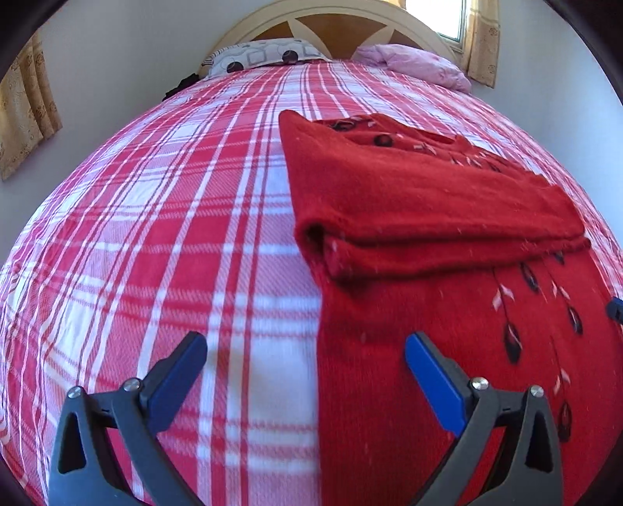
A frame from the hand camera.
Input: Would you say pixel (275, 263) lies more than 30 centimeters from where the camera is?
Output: no
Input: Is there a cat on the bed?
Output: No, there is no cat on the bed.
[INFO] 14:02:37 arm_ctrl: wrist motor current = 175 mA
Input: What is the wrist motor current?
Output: 175 mA
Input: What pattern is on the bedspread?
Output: Plaid
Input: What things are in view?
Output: Bed, red garment, pillows, headboard, curtains, window, gripper jaws
